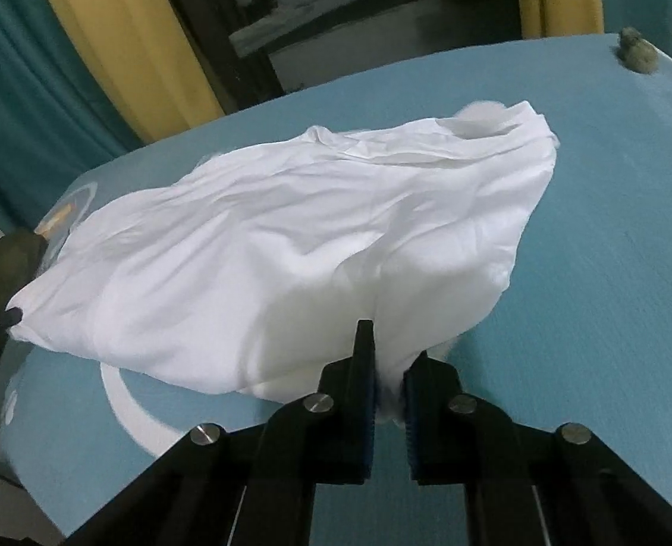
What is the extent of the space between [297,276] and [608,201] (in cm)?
17.4

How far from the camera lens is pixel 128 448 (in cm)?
18.2

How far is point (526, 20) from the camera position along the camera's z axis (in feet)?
1.78

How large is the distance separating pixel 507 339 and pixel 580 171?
12.1 centimetres

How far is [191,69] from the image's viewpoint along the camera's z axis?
514 millimetres

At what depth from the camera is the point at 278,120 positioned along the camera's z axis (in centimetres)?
40.2

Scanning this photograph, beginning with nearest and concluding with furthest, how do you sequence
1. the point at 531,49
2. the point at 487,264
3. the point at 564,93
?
the point at 487,264
the point at 564,93
the point at 531,49

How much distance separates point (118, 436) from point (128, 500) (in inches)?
7.31

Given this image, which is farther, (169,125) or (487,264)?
(169,125)

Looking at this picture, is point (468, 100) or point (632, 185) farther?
point (468, 100)

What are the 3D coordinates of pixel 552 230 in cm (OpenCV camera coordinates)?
(11.0, -2.0, 16.2)

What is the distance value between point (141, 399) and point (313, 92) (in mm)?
395

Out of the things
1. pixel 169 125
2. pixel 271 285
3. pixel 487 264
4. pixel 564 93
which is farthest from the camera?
pixel 169 125

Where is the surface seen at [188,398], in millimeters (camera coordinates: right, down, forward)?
(-86, 73, 190)

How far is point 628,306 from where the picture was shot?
0.12 meters

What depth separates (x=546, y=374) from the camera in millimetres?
123

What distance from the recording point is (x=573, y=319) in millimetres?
130

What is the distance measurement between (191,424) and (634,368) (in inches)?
8.39

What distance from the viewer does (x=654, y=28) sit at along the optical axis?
1.343 ft

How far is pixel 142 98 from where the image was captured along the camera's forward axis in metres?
0.55

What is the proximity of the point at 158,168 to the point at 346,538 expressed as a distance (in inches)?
20.05

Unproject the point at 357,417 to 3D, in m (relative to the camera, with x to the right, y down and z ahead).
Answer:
(0.004, 0.034, 0.081)
